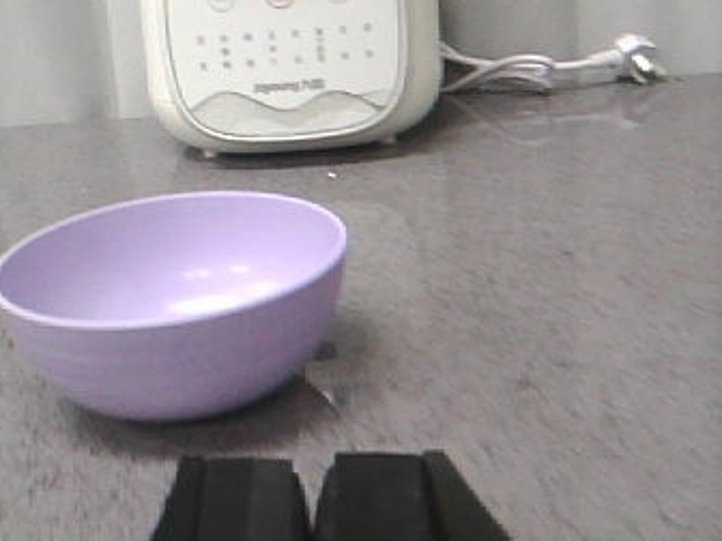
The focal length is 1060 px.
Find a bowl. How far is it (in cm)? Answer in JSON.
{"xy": [209, 335], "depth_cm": 34.8}
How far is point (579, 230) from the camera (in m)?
0.55
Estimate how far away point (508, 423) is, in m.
0.38
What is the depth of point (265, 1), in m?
0.66
